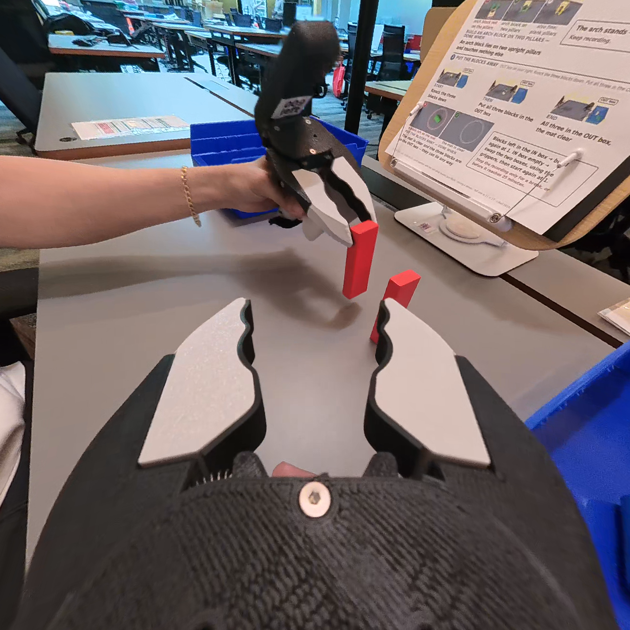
Depth to the printed sheet at (511, 112), please. I need it in inches.

12.9 in.

please estimate depth for point (0, 277)
I need it in inches.

15.0 in.

Find the depth of point (320, 129). I need it in inches.

11.4 in.

Compute the norm of the vector from the printed sheet at (511, 112) to point (16, 142). I need it in inches.

163.4 in.

how far is point (51, 252) from point (415, 393) in real life
I need it in inches.

20.7 in.

Distance of point (51, 252) from the lens? I need it in inches.

15.1 in.

Give me the difference in range between point (16, 142) and point (415, 393), the first being farther. I need it in inches.

98.9 in.

Depth reading at point (492, 435)? I need it in inches.

2.6 in.

